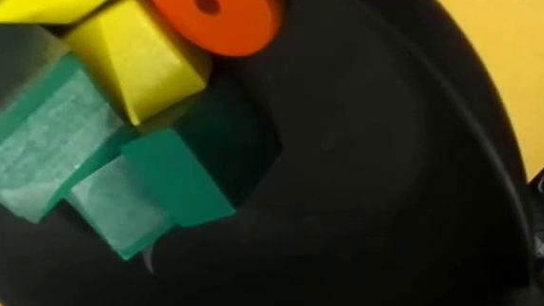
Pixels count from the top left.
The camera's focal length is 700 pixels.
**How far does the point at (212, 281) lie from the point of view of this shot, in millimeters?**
230

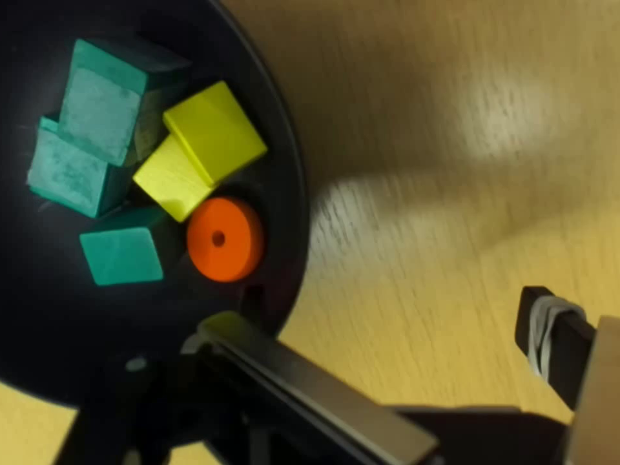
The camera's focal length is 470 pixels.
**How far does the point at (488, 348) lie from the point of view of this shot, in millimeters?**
226

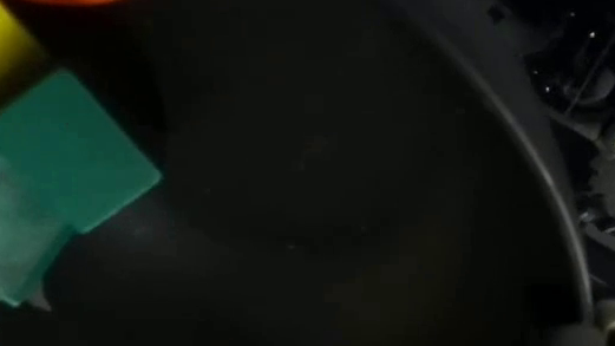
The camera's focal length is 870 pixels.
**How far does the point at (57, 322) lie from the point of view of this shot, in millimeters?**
220

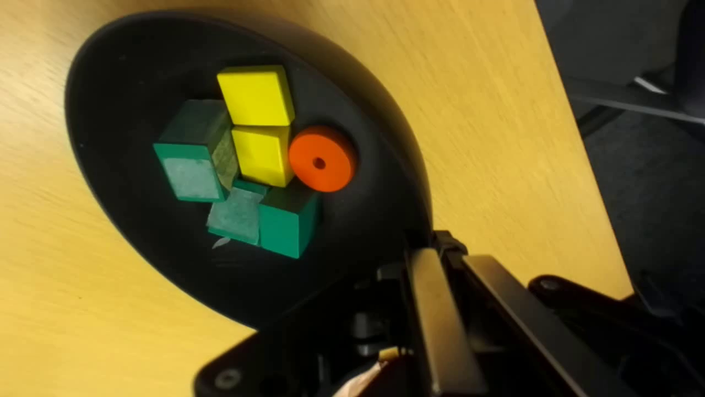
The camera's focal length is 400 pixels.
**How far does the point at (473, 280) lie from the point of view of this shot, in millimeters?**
128

